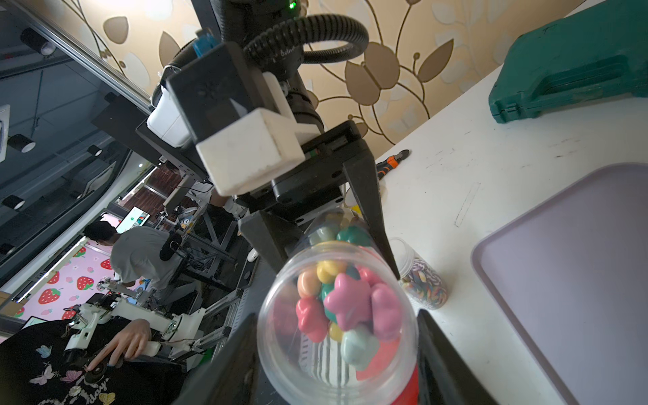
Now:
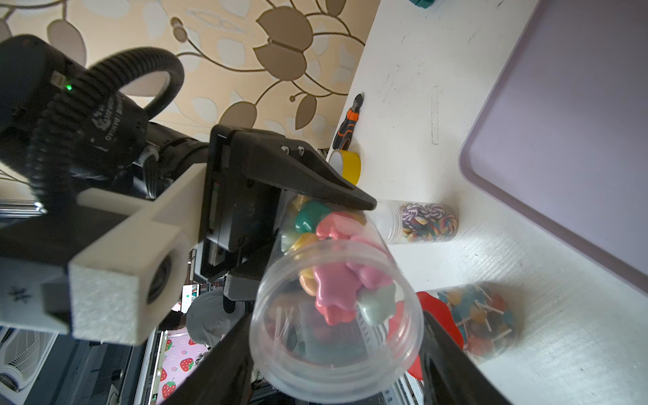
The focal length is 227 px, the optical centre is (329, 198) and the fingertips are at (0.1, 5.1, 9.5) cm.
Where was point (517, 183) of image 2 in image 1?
[514, 294]
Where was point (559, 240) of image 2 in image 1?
[533, 359]
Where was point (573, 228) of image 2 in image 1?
[548, 358]
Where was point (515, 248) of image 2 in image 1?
[489, 345]
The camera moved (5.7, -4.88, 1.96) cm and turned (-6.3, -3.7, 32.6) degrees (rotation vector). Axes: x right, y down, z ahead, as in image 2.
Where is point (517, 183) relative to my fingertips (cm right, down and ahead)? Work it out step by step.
Same point in image 1: (514, 294)
Lens distortion: small, but non-square pixels can throw off triangulation
Estimated depth ≈ 25.0 cm
Right of the camera ≈ 20.7 cm
Down from the camera ≈ -1.5 cm
Offset = (right, down, depth) - fingertips = (20.7, -1.5, 25.0) - (0.1, 5.1, 9.5) = (20.6, -6.6, 15.5) cm
Between the fingers? no
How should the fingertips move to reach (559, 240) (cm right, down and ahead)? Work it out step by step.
Same point in image 1: (533, 359)
Lens distortion: small, but non-square pixels can throw off triangulation
Estimated depth ≈ 21.2 cm
Right of the camera ≈ 21.5 cm
Down from the camera ≈ 3.7 cm
Offset = (right, down, depth) - fingertips = (21.5, 3.7, 21.2) - (0.1, 5.1, 9.5) = (21.4, -1.4, 11.7) cm
Between the fingers? no
